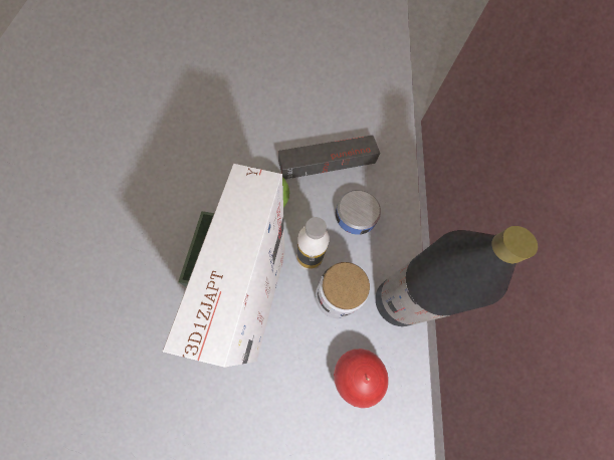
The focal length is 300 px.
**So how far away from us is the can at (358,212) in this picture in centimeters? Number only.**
57.7

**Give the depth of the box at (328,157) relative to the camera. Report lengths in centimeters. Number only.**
61.9

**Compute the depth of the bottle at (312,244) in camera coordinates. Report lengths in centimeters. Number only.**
45.3

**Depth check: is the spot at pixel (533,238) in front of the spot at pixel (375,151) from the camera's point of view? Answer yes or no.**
yes

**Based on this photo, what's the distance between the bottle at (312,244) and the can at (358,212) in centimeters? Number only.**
16.3

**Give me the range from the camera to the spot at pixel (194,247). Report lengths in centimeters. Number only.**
51.5

